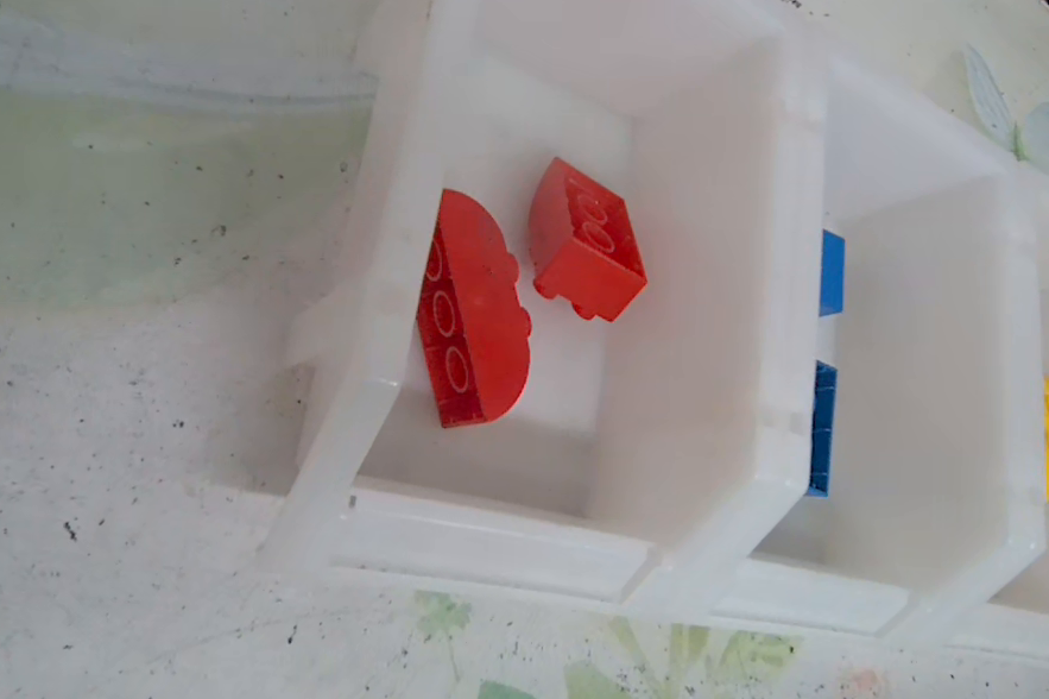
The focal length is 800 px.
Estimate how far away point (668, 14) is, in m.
0.253
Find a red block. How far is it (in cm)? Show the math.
Pixel: (580, 221)
Edge pixels: (529, 215), (645, 277)
Size in pixels = √((645 - 529)² + (277 - 215)²) = 132 px
Physical size ≈ 4.5 cm
Depth = focal length · physical size / size in pixels = 800 · 4.5 / 132 = 27.3 cm
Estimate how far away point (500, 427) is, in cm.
26.3
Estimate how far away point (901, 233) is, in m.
0.341
